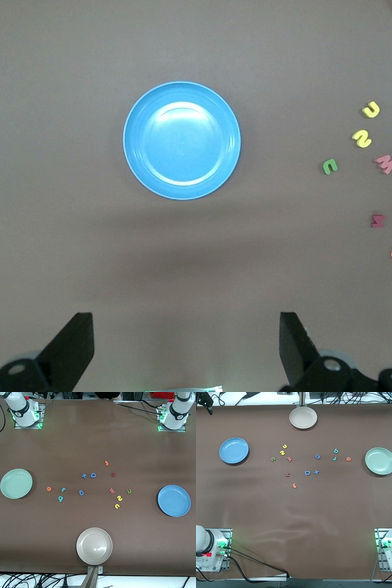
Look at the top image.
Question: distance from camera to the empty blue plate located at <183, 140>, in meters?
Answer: 0.548

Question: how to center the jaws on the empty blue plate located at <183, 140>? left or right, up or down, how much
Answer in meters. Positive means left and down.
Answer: 0.032, -0.131

